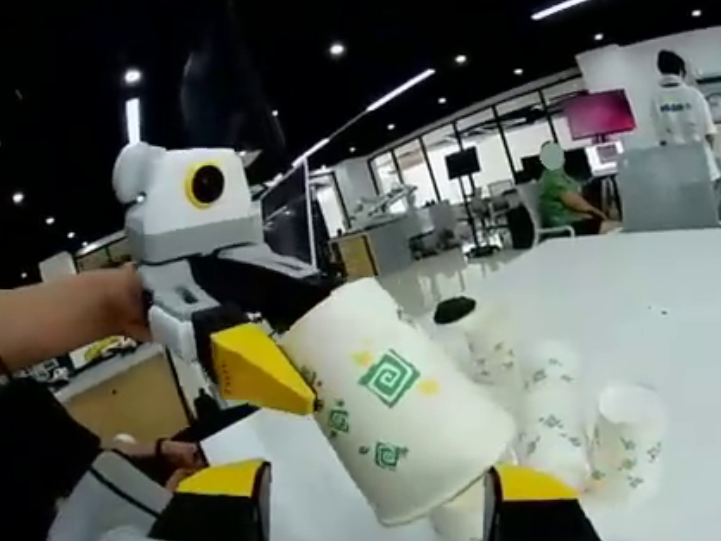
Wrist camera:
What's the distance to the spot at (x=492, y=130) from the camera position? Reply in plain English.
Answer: 5.06 meters or so.
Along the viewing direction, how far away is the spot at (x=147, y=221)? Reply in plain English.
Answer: 0.18 meters or so.
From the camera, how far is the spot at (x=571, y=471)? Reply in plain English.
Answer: About 0.21 meters from the camera.
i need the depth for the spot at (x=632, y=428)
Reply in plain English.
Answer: Depth: 0.18 meters.
